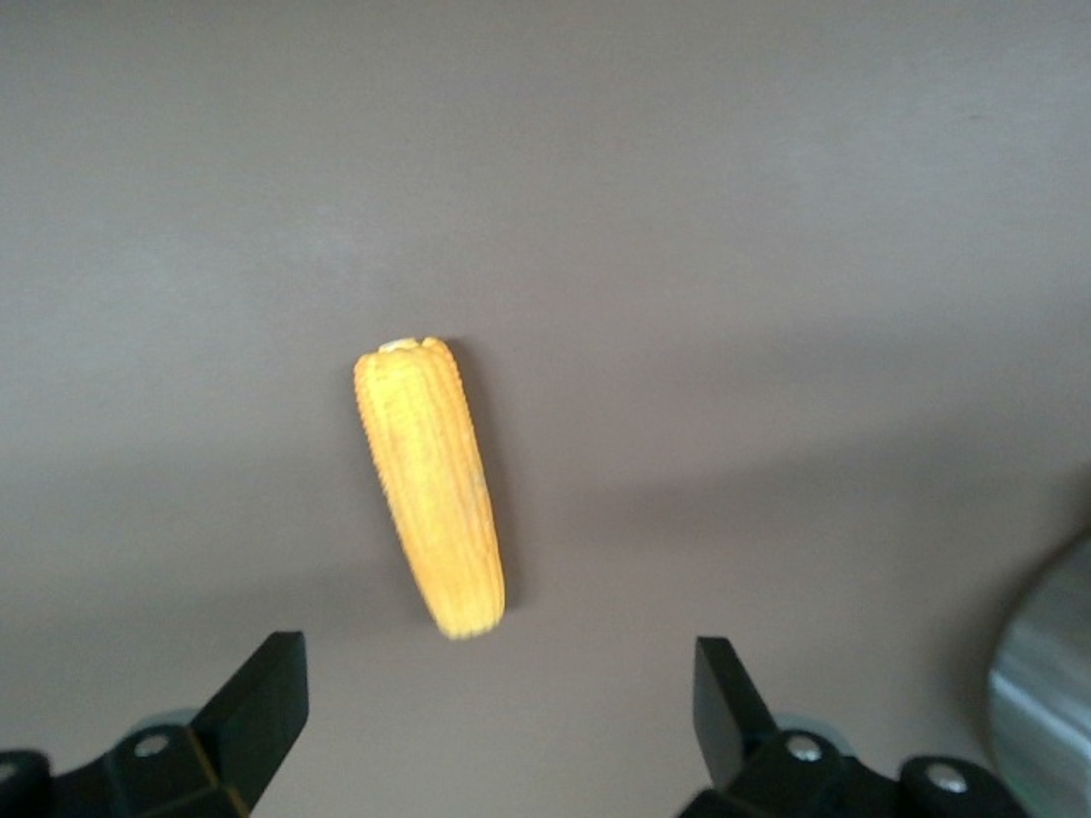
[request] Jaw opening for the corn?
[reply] About 5.1 centimetres.
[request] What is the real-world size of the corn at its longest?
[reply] About 16.0 centimetres.
